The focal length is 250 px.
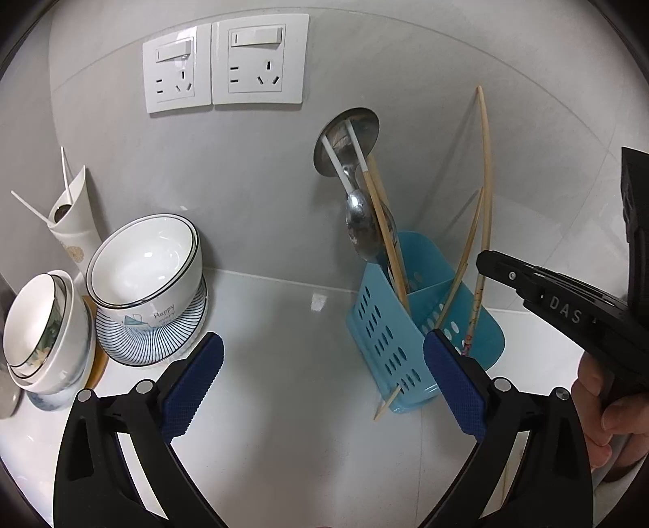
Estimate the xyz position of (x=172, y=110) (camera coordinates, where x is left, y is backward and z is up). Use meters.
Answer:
(0.155, -0.186, 0.162)

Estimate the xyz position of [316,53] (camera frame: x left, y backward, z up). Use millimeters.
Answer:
(5, -149, 176)

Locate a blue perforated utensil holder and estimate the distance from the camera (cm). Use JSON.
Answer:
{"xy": [389, 333], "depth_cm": 22.8}

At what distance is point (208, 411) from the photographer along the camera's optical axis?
0.743 feet

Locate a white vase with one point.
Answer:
(72,219)

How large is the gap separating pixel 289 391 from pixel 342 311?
0.13 meters

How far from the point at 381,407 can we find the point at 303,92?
33.1 centimetres

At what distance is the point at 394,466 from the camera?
0.661ft

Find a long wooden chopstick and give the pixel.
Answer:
(486,182)

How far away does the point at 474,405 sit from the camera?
2.38 inches

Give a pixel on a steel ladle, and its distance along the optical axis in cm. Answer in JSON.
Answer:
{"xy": [349, 142], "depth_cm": 17.1}

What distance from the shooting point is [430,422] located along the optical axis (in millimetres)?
239

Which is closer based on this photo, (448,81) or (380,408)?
(448,81)

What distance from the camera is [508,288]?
0.32 metres

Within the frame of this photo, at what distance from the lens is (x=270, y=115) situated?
195mm

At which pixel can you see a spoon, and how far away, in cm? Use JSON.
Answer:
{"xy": [363, 228], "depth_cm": 18.7}

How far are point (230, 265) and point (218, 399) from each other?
0.632 feet

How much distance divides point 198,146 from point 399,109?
0.20 meters

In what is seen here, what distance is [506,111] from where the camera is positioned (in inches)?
5.99

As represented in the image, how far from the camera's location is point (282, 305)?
0.34 m

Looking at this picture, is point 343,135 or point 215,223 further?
point 215,223
